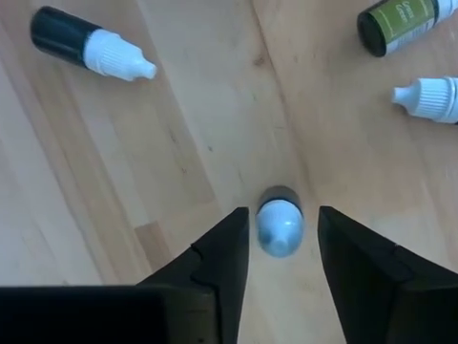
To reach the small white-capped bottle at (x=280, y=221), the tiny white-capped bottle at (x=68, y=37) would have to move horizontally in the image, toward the right.
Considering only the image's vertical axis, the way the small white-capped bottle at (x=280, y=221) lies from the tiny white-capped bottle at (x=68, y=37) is down.
